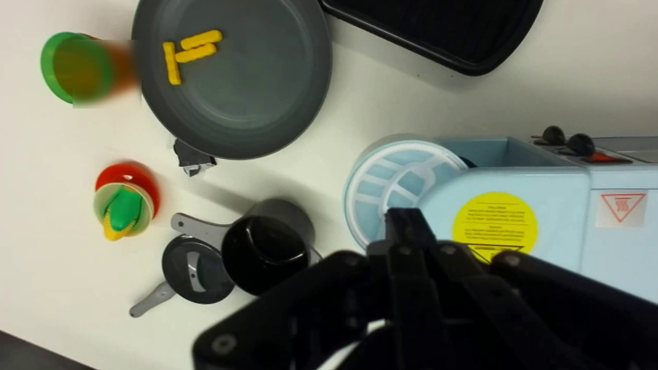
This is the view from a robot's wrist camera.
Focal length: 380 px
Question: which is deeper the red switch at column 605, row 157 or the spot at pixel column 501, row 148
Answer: spot at pixel column 501, row 148

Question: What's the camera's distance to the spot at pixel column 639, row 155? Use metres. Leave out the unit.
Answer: 0.322

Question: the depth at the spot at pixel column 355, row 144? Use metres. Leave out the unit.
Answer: 0.512

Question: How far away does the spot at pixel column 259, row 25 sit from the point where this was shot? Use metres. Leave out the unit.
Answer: 0.481

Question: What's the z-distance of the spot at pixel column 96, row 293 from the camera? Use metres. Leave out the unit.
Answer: 0.636

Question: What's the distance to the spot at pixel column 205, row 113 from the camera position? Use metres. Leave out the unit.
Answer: 0.520

